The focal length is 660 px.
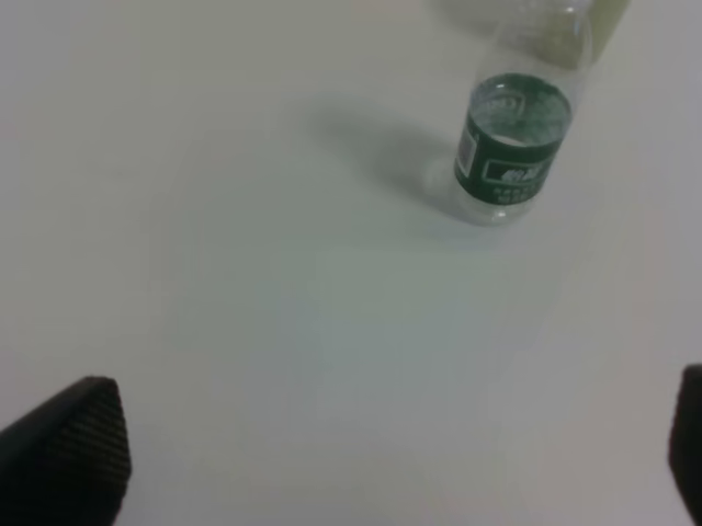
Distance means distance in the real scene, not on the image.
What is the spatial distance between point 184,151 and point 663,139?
32.1 cm

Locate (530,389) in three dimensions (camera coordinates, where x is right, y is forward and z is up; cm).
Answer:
(8.8, 33.8, -6.2)

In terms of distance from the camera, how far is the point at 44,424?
102 mm

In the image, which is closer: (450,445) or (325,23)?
(450,445)

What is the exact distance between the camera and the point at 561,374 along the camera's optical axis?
13.58 inches

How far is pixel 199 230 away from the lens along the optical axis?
1.263 ft

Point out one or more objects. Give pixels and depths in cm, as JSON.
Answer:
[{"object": "bottle", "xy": [513, 149], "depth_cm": 33.9}]

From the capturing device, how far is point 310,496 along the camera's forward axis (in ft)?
0.976

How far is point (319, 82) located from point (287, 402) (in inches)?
9.69

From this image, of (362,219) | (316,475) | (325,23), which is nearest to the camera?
(316,475)

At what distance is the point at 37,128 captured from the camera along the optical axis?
1.397ft

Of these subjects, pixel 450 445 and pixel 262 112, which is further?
pixel 262 112

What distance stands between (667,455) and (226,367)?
218 millimetres

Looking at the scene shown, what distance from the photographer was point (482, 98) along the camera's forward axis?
336mm

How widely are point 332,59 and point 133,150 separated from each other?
0.528ft

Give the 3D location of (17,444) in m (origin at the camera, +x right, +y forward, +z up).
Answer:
(-0.049, 0.096, -0.025)

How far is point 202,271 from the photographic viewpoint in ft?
1.207

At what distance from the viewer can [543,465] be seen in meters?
0.315
